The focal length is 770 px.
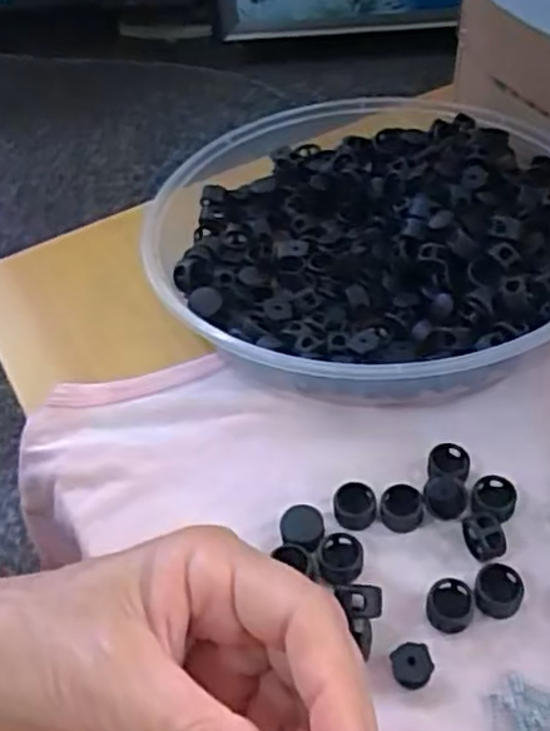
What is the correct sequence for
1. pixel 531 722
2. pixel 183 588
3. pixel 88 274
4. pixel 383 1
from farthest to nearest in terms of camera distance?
pixel 383 1
pixel 88 274
pixel 531 722
pixel 183 588

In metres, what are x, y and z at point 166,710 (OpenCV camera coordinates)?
(-0.027, 0.085, 0.195)

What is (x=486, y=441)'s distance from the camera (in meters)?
0.324

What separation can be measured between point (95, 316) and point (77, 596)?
21.7 cm

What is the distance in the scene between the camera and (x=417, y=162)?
397 mm

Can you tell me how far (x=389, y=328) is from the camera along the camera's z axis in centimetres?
36.0

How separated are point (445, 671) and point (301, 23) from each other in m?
1.522

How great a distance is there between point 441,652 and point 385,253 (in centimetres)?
18.7

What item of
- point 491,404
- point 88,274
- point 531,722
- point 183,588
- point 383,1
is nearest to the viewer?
point 183,588

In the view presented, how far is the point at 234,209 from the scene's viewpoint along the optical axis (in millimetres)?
437

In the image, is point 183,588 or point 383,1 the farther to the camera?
point 383,1

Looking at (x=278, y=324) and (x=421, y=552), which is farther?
(x=278, y=324)

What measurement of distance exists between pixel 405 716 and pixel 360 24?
154.3cm

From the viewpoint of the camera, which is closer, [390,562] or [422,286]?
[390,562]

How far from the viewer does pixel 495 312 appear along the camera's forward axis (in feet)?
1.080

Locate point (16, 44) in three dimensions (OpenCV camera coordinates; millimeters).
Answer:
(-581, -726, 1728)

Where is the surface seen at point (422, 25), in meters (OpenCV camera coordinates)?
(0.304, -0.700, 1.530)

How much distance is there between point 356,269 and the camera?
1.265ft

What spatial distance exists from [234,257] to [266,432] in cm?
11.6

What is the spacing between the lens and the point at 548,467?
31.5 centimetres

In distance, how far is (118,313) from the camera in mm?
416

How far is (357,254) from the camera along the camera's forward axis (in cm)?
39.3

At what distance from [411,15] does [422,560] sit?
1471 millimetres
